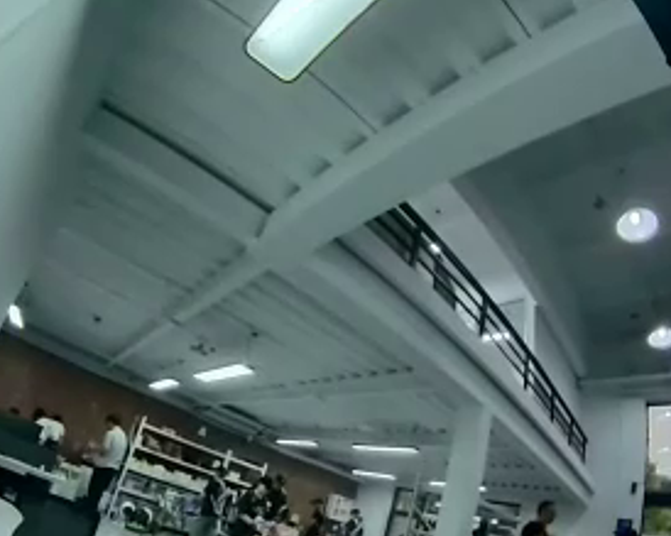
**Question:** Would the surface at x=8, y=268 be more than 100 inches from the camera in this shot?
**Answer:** No

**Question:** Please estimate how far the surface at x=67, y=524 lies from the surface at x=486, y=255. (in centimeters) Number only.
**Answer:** 469.7

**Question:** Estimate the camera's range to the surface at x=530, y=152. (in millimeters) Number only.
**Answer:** 3356

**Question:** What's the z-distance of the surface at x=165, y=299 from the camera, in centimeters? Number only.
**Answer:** 338.0

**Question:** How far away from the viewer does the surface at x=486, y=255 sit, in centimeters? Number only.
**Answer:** 446.7

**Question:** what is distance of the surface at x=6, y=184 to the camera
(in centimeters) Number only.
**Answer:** 100.9

